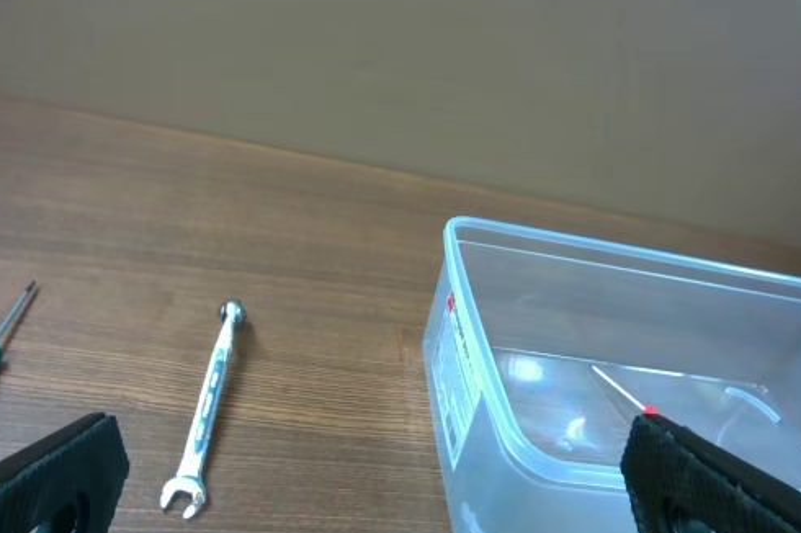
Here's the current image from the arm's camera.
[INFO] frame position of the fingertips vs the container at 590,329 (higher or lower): Lower.
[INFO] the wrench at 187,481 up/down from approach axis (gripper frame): Down 5 inches.
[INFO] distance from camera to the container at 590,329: 15 inches.
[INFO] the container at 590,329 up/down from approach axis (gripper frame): It's 6 inches down.
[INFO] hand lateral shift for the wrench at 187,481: Left 4 inches.
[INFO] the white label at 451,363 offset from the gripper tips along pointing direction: 6 inches.
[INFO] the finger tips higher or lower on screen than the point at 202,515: Higher.
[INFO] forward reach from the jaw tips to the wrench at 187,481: 4 inches.
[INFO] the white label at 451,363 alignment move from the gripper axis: Right 1 inch, then down 4 inches.
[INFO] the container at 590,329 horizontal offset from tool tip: Right 6 inches.
